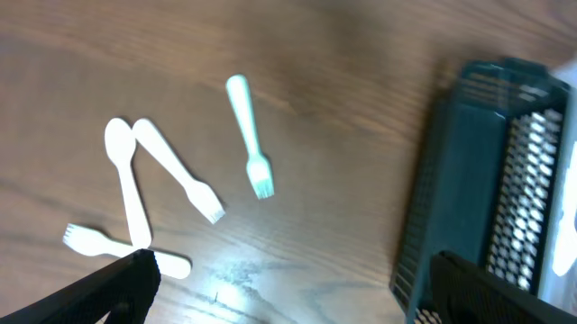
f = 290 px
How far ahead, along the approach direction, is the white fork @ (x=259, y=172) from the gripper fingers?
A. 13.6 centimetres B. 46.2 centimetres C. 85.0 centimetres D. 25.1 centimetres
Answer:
D. 25.1 centimetres
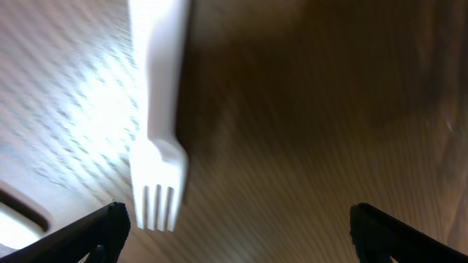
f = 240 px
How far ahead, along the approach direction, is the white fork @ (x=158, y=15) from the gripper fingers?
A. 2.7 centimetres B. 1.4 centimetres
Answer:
A. 2.7 centimetres
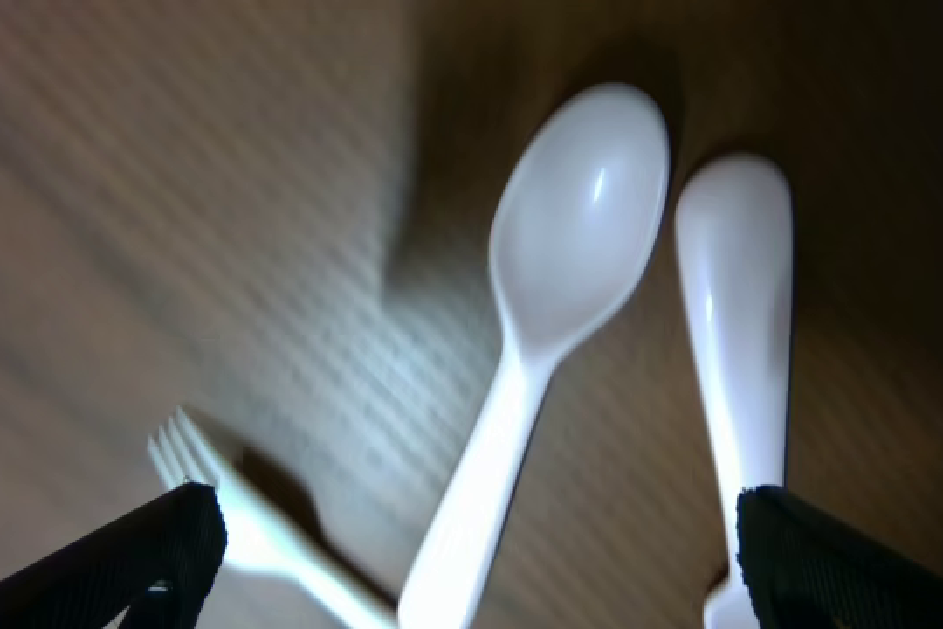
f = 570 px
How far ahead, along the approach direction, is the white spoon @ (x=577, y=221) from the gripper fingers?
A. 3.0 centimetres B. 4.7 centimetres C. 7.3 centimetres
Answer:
B. 4.7 centimetres
